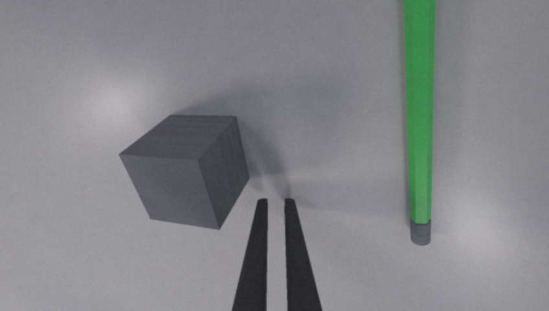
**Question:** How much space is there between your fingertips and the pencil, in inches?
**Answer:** 2.6

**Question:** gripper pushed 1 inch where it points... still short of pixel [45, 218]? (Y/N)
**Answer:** Y

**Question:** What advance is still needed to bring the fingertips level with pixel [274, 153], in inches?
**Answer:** 0.4

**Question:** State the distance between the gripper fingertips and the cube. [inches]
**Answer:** 1.8

